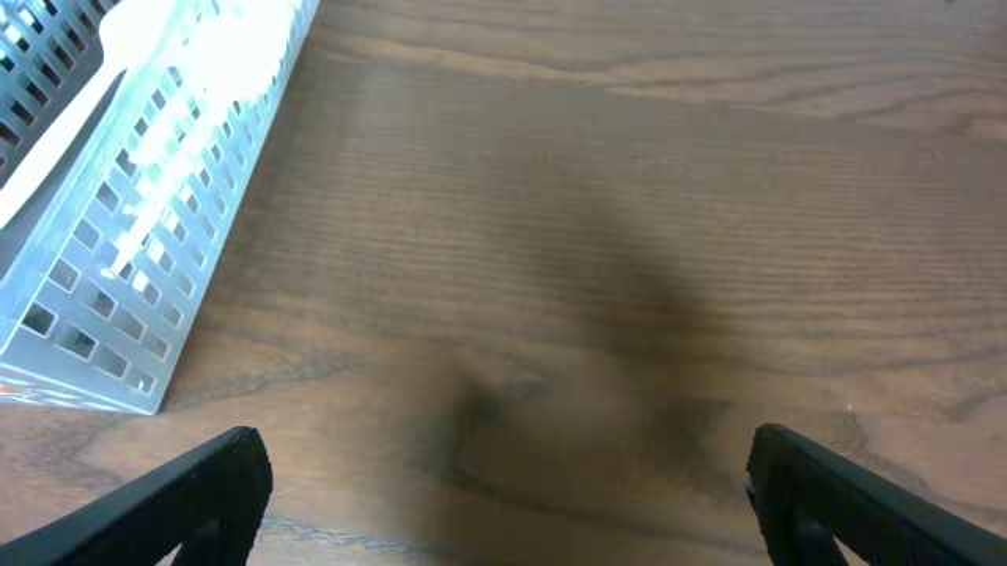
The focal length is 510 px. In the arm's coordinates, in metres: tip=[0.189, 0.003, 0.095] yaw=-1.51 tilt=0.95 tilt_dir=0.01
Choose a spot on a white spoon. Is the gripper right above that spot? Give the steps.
White spoon: pixel (120, 38)
Where the gripper would land: (479, 519)
Offset right in the image ~ -0.197 m
Offset up in the image ~ 0.226 m
Image right, in the arm's axes = (cos(yaw), sin(yaw)) = (cos(-1.51), sin(-1.51)) = (0.061, -0.998)
Image up, in the arm's axes = (-sin(yaw), cos(yaw)) = (0.998, 0.061)
Move = offset right * image right + offset up * image up = -0.197 * (0.061, -0.998) + 0.226 * (0.998, 0.061) = (0.214, 0.210) m
New position = tip + move = (0.189, 0.003) + (0.214, 0.210) = (0.403, 0.213) m
Distance to move = sqrt(0.214**2 + 0.210**2) = 0.300 m
Lined up (within 0.02 m)? 0.300 >= 0.02, so no
